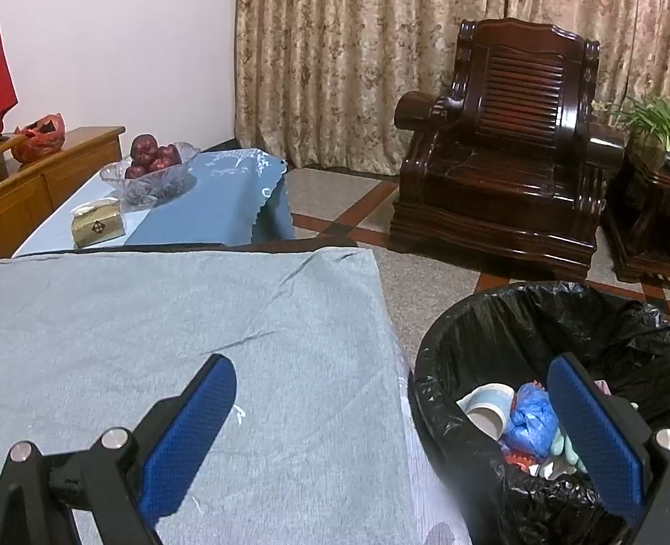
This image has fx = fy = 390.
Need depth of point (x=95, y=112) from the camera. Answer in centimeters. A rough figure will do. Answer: ~158 centimeters.
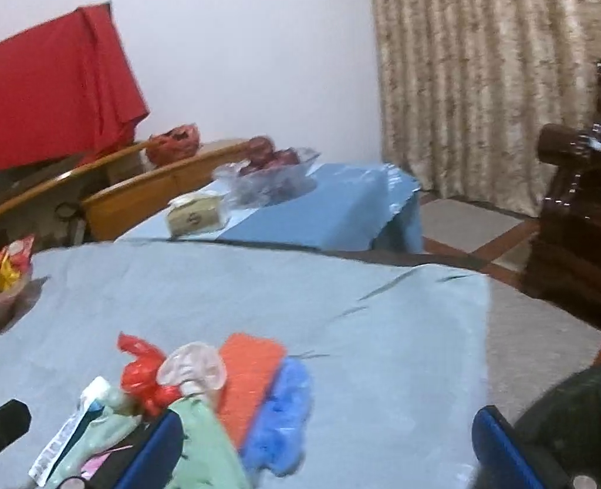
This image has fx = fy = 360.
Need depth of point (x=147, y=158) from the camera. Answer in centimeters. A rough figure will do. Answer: ~157 centimeters.
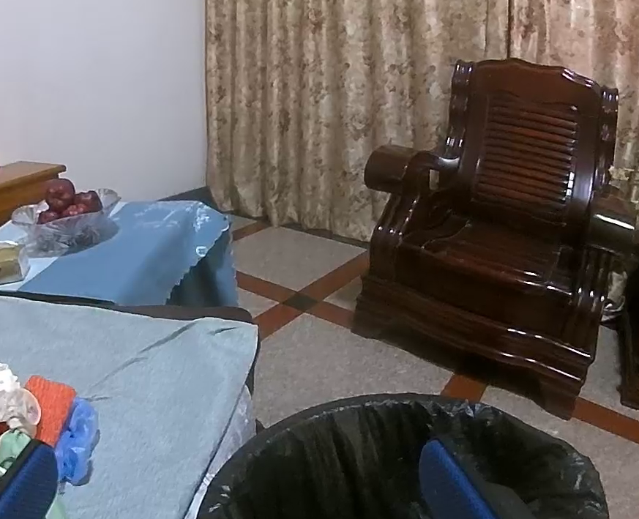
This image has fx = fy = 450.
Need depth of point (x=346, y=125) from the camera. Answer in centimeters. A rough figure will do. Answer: ~226 centimeters.
